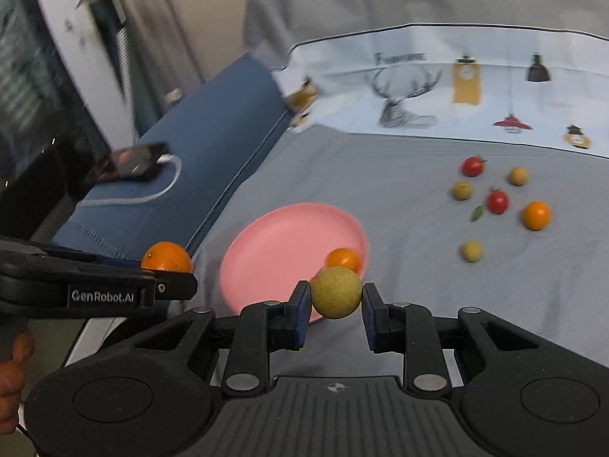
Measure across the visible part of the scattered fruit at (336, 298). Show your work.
True span ≈ 2.3 cm
Edge pixels: (334, 266), (338, 318)
Span in pixels = √((338 - 334)² + (318 - 266)²) = 52 px
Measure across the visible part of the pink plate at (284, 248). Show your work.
True span ≈ 20.2 cm
Edge pixels: (220, 273), (362, 229)
Span in pixels = √((362 - 220)² + (273 - 229)²) = 149 px
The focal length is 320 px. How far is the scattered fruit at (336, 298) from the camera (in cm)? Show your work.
Distance from the camera = focal length × true span / span in pixels = 320 × 2.3 / 52 = 14.2 cm
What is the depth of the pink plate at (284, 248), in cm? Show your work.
Distance from the camera = focal length × true span / span in pixels = 320 × 20.2 / 149 = 43.4 cm
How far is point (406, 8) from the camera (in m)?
0.575
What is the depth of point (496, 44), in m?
0.551
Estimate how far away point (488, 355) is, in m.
0.064
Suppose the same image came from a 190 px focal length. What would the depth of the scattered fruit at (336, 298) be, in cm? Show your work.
Distance from the camera = focal length × true span / span in pixels = 190 × 2.3 / 52 = 8.4 cm
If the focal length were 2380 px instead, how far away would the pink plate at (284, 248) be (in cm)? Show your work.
Distance from the camera = focal length × true span / span in pixels = 2380 × 20.2 / 149 = 322.7 cm
